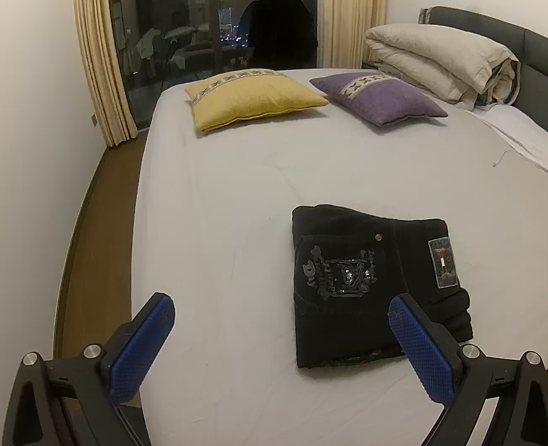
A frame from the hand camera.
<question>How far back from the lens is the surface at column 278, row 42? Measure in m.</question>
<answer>From the viewpoint of this photo, the surface at column 278, row 42 is 2.011 m away.</answer>
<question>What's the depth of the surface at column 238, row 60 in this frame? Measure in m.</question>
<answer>The surface at column 238, row 60 sits 2.422 m from the camera.</answer>
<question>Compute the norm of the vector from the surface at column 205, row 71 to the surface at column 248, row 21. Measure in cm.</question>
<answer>Measured point to point, the surface at column 205, row 71 and the surface at column 248, row 21 are 80.3 cm apart.</answer>
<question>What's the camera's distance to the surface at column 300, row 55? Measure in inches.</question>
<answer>The range from the camera to the surface at column 300, row 55 is 83.4 in.</answer>
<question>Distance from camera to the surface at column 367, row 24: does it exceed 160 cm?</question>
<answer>Yes</answer>
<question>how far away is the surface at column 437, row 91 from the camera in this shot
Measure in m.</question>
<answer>The estimated depth of the surface at column 437, row 91 from the camera is 1.331 m.</answer>
